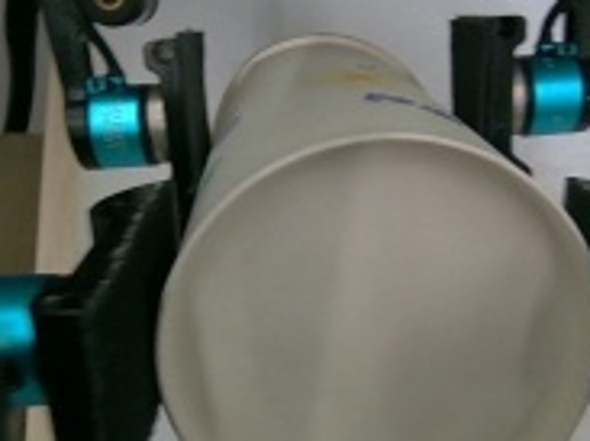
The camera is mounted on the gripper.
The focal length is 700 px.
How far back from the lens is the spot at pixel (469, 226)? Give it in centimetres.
Approximately 8.0 cm.
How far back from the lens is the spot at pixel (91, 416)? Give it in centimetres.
Approximately 7.4 cm.
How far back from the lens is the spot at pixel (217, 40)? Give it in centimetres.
Approximately 29.3 cm.
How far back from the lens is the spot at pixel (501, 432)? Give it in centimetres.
Approximately 8.5 cm.
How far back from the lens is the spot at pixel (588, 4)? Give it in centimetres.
Approximately 12.8 cm.
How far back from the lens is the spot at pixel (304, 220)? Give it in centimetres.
Approximately 8.0 cm.
